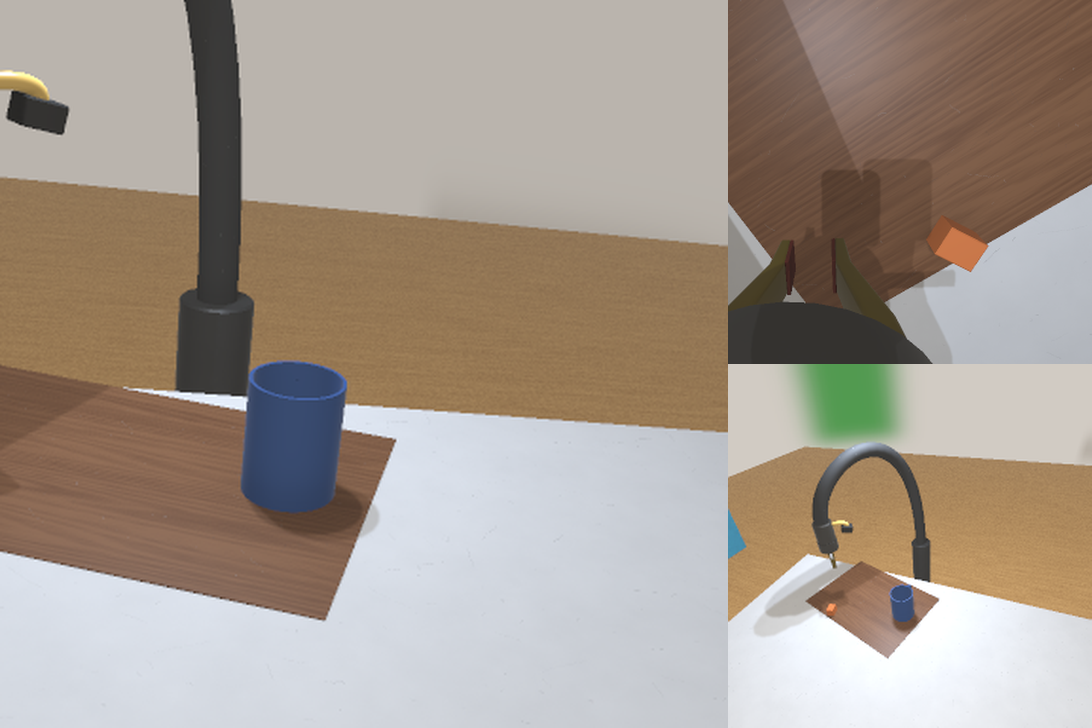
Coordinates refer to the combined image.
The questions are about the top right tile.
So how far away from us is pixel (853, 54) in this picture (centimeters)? 24.8 centimeters
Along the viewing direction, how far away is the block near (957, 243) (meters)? 0.269 meters
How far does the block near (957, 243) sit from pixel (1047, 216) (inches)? 3.4 inches
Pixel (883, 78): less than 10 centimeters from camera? nope
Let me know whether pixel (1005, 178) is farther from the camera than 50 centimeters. nope
